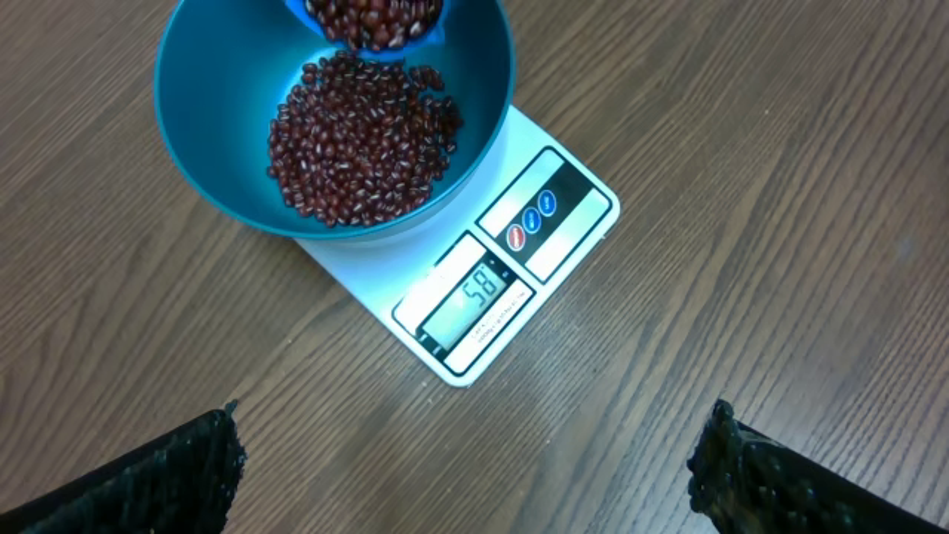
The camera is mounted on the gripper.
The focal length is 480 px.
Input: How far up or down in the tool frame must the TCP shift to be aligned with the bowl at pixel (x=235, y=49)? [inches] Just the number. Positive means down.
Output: -2.5
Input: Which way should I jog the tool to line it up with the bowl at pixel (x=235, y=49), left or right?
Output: left
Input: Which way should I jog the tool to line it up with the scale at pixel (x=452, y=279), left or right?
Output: left
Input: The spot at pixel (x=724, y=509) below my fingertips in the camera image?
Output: yes
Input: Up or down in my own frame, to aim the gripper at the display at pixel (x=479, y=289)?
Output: down
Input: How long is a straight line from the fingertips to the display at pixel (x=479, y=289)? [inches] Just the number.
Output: 7.4
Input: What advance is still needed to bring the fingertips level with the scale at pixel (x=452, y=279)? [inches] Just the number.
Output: 7.1
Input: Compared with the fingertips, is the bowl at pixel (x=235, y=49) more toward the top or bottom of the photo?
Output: top
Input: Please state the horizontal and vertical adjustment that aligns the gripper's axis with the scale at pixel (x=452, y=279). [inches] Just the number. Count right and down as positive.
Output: (-0.5, 2.3)
